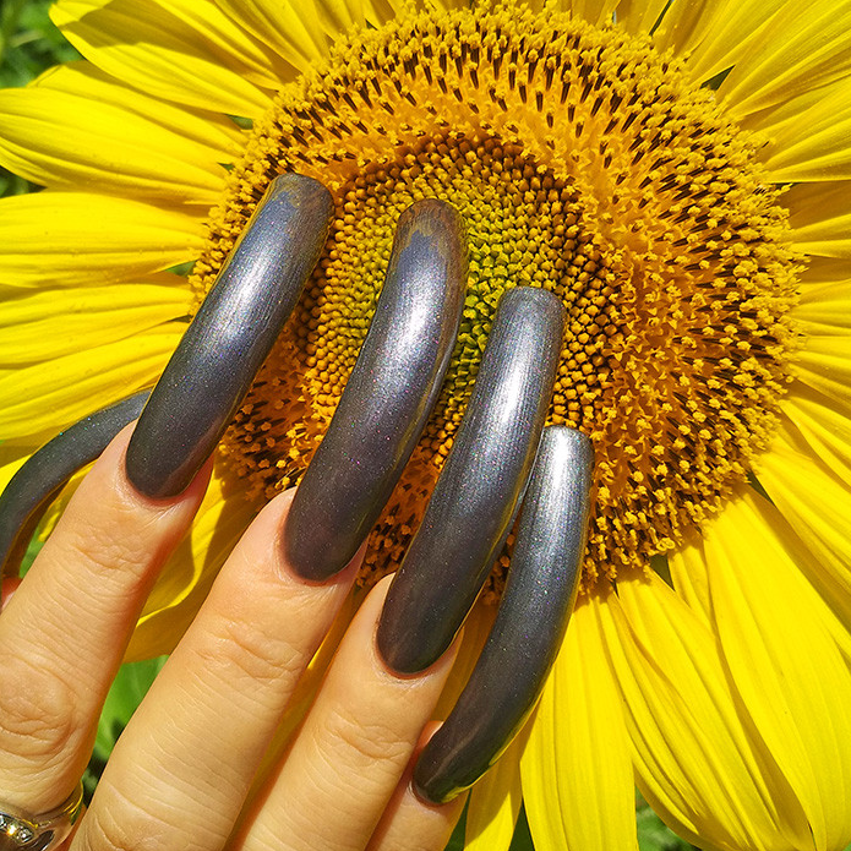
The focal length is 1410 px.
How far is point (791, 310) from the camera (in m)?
0.228
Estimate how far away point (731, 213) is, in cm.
22.6
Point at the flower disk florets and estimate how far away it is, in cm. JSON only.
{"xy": [538, 217], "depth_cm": 22.7}
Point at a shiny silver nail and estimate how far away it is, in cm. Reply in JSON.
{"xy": [478, 483], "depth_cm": 19.0}
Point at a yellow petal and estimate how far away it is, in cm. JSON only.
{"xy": [170, 16], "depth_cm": 25.1}
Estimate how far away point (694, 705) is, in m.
0.227
